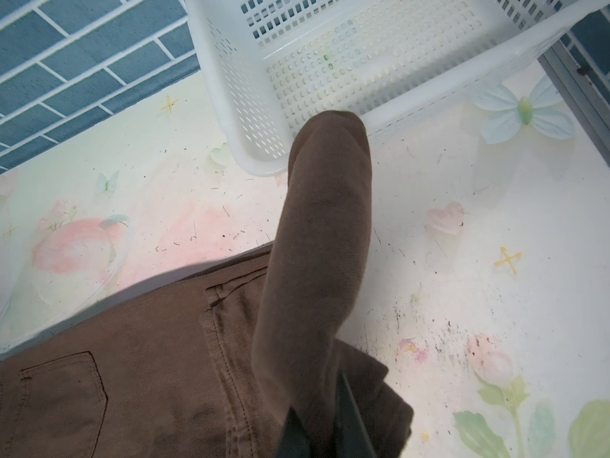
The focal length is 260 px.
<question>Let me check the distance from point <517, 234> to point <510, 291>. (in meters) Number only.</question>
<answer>0.053</answer>
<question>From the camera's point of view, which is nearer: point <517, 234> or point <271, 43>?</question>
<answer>point <517, 234></answer>
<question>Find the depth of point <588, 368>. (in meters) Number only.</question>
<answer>0.204</answer>
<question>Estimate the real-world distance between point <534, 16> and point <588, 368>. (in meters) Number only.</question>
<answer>0.324</answer>
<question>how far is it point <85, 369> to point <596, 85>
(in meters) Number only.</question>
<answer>0.703</answer>
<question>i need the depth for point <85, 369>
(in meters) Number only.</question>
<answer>0.329</answer>
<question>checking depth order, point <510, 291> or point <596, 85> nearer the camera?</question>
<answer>point <510, 291></answer>
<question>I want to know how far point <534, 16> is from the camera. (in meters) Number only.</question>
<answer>0.263</answer>
